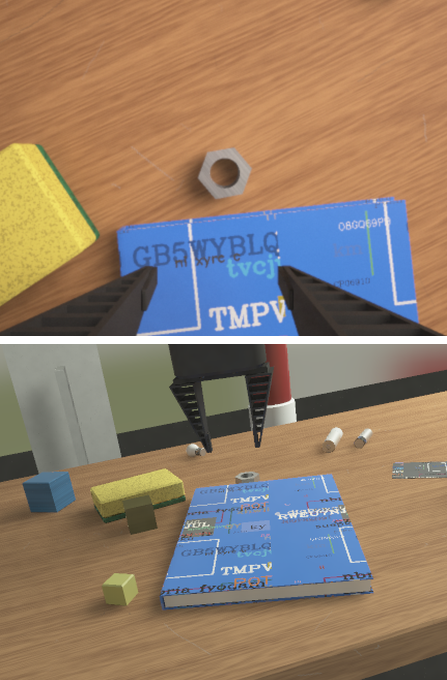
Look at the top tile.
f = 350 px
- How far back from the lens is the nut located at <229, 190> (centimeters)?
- Roughly 19.0cm
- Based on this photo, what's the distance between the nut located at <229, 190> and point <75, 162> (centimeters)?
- Roughly 8.9cm
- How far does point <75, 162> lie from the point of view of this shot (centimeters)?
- Roughly 19.9cm
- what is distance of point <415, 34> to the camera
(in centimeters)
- Roughly 20.3cm
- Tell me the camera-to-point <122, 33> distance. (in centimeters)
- Roughly 19.6cm
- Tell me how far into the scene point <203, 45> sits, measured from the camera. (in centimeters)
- Roughly 19.9cm
